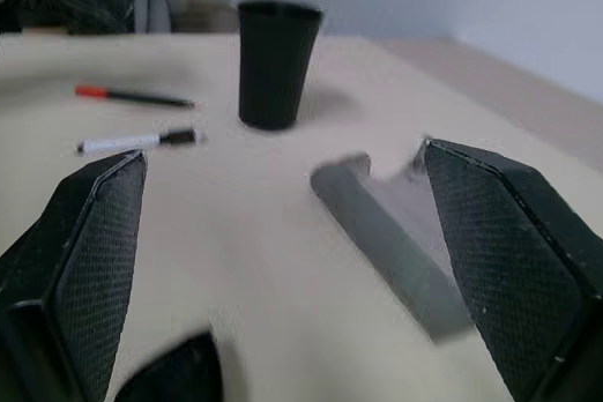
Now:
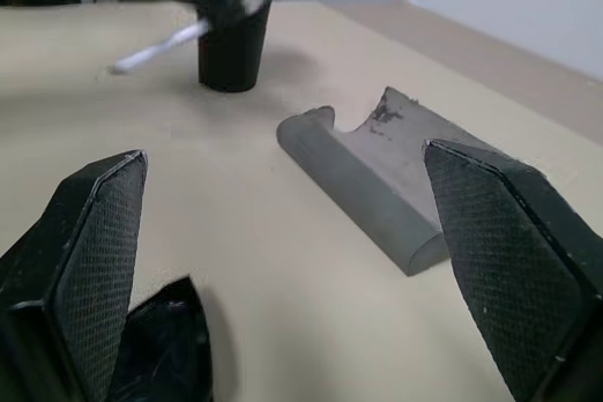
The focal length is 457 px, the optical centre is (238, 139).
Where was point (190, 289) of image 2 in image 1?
[209, 345]
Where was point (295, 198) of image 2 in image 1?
[324, 247]
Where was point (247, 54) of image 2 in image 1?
[287, 95]
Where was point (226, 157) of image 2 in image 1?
[258, 199]
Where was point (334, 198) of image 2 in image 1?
[364, 251]
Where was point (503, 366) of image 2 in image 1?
on the gripper
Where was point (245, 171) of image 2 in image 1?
[276, 215]
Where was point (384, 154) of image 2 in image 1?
[419, 206]
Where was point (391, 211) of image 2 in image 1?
[421, 273]
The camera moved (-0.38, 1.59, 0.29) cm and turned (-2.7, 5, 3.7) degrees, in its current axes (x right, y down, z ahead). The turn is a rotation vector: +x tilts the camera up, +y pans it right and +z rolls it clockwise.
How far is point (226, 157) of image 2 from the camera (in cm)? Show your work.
Same point in image 1: (258, 199)
Lens distortion: small
Corrected for the turn = (258, 199) rotated by (2.7, -5, -3.7) degrees = (221, 177)
Shift in y = 177 - 157 = 20 px
Pixels from centre = 177 - 139 = 38 px
Depth = (focal length * move down - pixels from centre * move ahead) / shift = (457 * 1.59 - 38 * 0.29) / 20 = (726.63 - 11.02) / 20 = 715.61 / 20 = 35.8 cm
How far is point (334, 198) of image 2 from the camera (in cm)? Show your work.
Same point in image 1: (364, 251)
Lens distortion: small
Corrected for the turn = (364, 251) rotated by (2.7, -5, -3.7) degrees = (327, 220)
Shift in y = 220 - 198 = 22 px
Pixels from centre = 220 - 139 = 81 px
Depth = (focal length * move down - pixels from centre * move ahead) / shift = (457 * 1.59 - 81 * 0.29) / 22 = (726.63 - 23.49) / 22 = 703.14 / 22 = 32.0 cm
